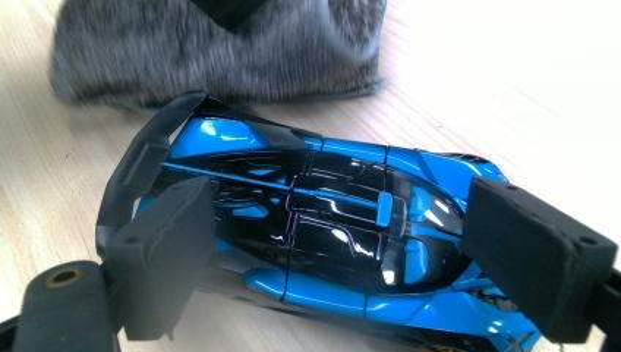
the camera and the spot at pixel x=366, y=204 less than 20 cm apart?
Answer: yes
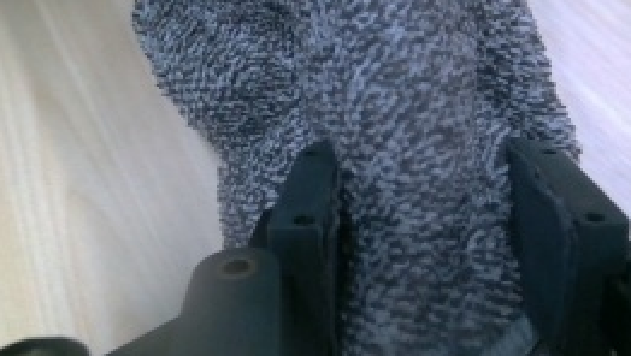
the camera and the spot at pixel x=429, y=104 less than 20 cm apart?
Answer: yes
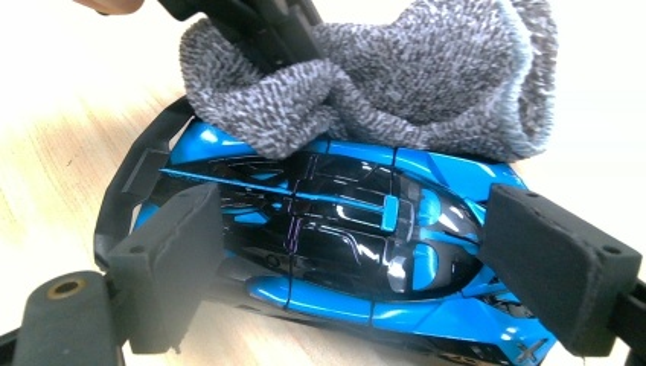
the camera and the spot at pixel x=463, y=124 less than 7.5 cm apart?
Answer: no
